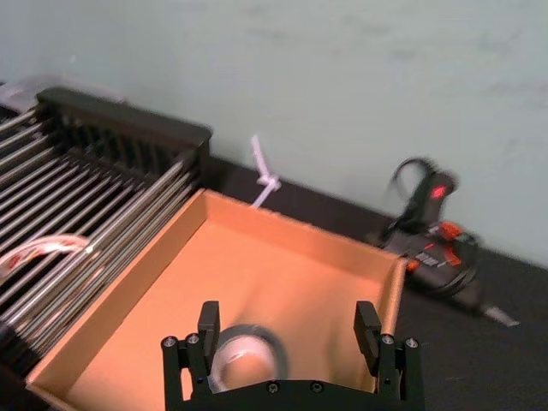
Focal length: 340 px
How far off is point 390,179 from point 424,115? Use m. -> 0.078
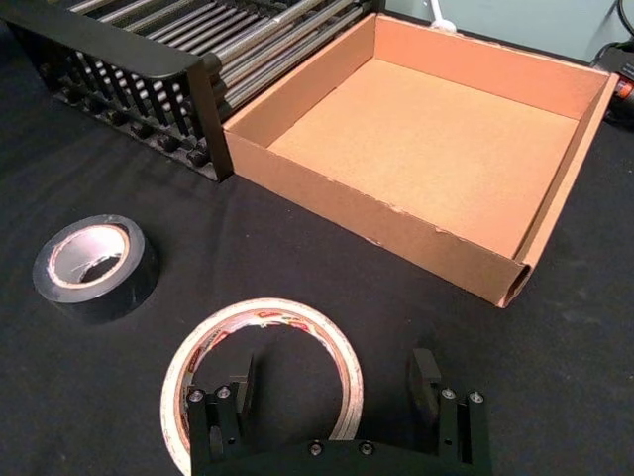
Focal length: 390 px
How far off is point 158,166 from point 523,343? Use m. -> 0.268
